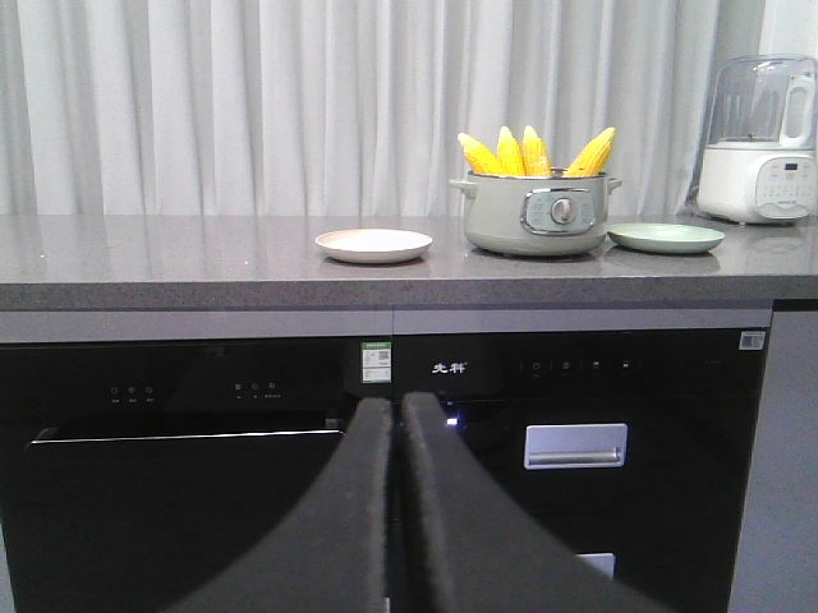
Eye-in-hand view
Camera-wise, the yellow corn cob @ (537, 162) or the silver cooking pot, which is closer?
The silver cooking pot
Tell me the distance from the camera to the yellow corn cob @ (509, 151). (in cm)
115.4 centimeters
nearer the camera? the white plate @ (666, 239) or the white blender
The white plate
